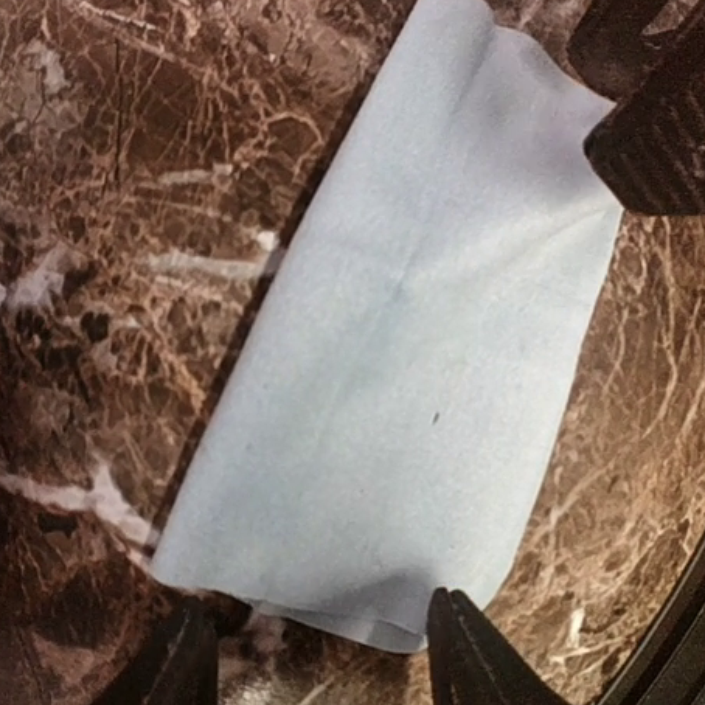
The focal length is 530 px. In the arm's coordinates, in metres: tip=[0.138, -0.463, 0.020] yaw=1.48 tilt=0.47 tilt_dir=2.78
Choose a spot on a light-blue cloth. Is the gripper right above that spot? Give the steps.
Light-blue cloth: pixel (367, 472)
Going straight down, the gripper lands at: (321, 610)
Error right in the image: about 0.009 m
Error up in the image: about 0.028 m
Image right, in the arm's axes = (cos(yaw), sin(yaw)) = (cos(1.48), sin(1.48)) = (0.091, 0.996)
Image up, in the arm's axes = (-sin(yaw), cos(yaw)) = (-0.996, 0.091)
Move = error right * image right + error up * image up = 0.009 * (0.091, 0.996) + 0.028 * (-0.996, 0.091) = (-0.027, 0.012) m
Goal = tip + move = (0.138, -0.463) + (-0.027, 0.012) = (0.111, -0.451) m
Length of the move = sqrt((-0.027)^2 + 0.012^2) = 0.030 m
Lined up (within 0.02 m)? 0.030 >= 0.02, so no
